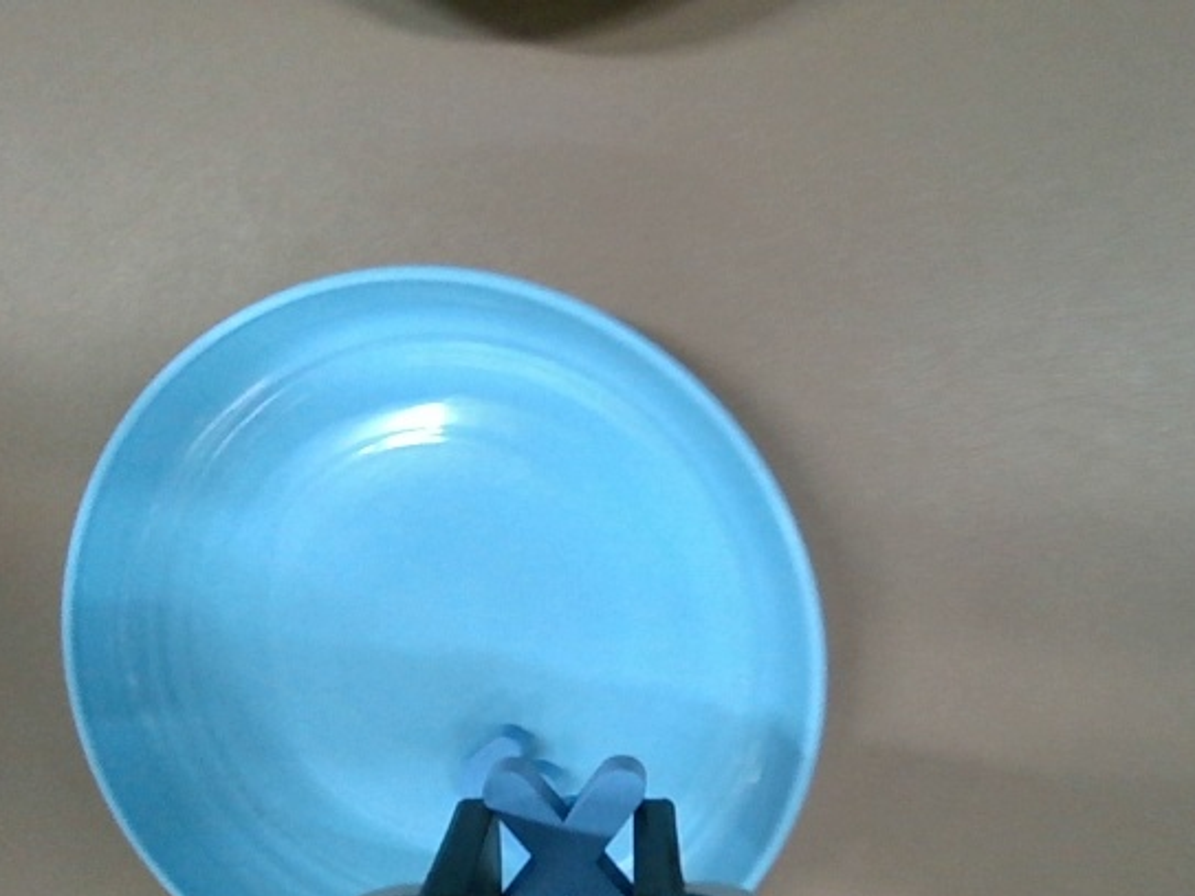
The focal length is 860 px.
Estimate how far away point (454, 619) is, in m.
0.23
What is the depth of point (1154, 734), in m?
0.22
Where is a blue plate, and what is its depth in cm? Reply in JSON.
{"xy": [423, 511], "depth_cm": 22.9}
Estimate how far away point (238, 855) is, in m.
0.24
